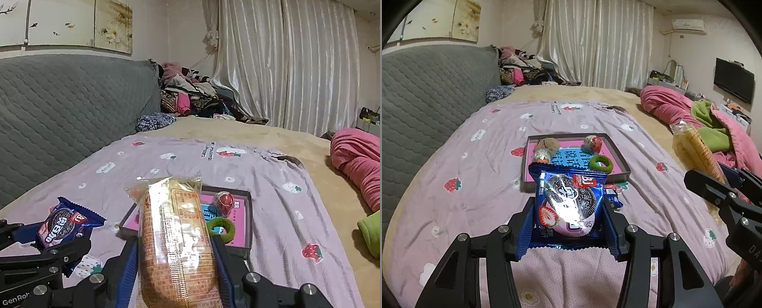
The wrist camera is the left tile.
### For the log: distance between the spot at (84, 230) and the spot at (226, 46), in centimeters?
278.8 cm

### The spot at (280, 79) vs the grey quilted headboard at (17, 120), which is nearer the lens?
The grey quilted headboard at (17, 120)

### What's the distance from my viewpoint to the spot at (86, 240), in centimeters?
15.1 cm

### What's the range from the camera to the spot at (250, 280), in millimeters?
64 mm

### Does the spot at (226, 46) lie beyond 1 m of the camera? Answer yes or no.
Yes

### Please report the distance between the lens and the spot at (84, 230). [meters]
0.157 m

